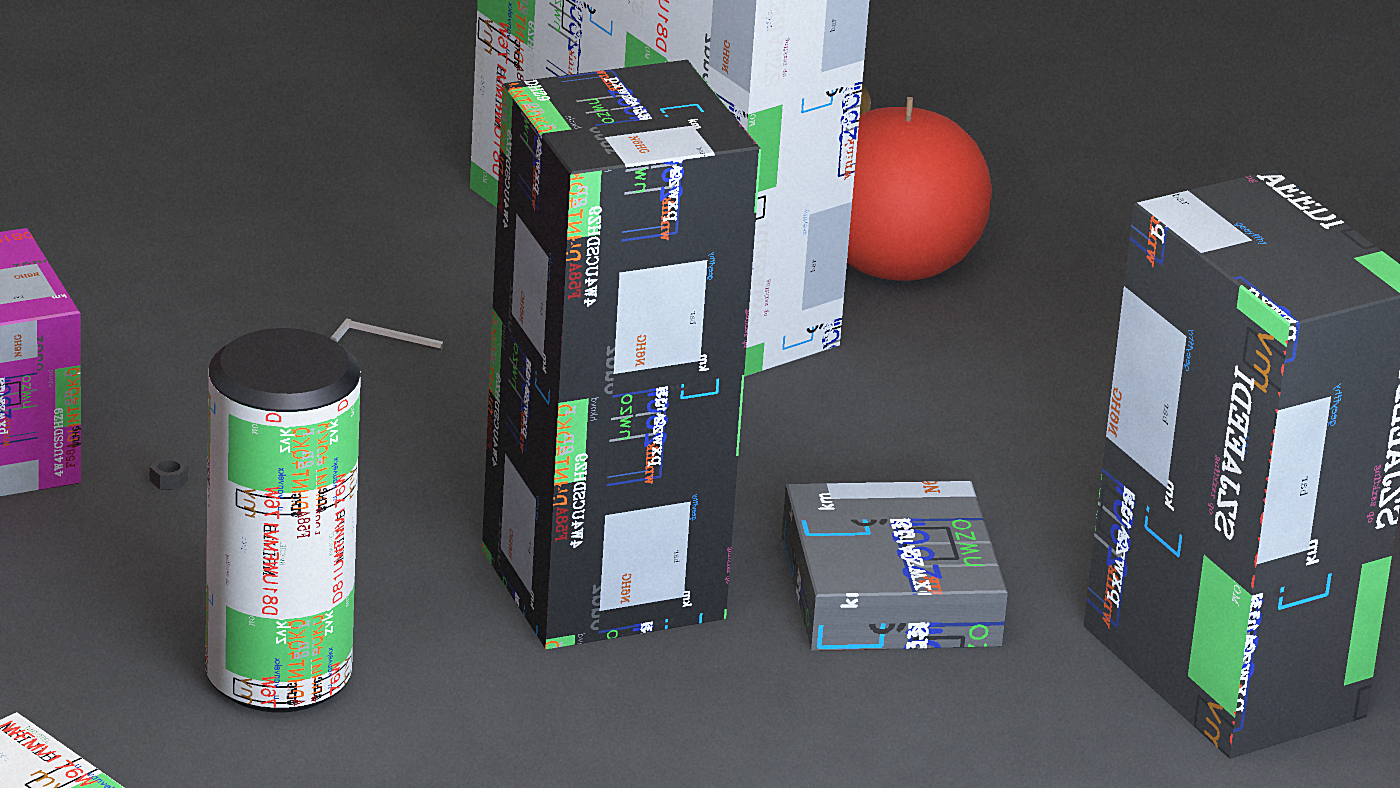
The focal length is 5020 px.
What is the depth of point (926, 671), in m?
1.85
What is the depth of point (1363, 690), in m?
1.83
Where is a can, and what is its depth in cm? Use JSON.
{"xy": [281, 518], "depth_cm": 175.8}
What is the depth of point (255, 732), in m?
1.79
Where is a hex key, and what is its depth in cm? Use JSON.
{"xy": [386, 334], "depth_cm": 203.5}
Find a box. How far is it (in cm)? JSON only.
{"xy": [618, 350], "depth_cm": 179.3}
